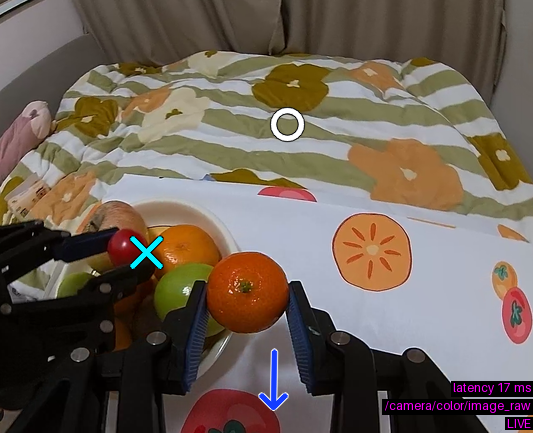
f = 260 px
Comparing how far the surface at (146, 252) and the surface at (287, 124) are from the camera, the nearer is the surface at (146, 252).
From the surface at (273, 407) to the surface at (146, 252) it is 15.3 cm.
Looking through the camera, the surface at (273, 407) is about 15.8 cm away.
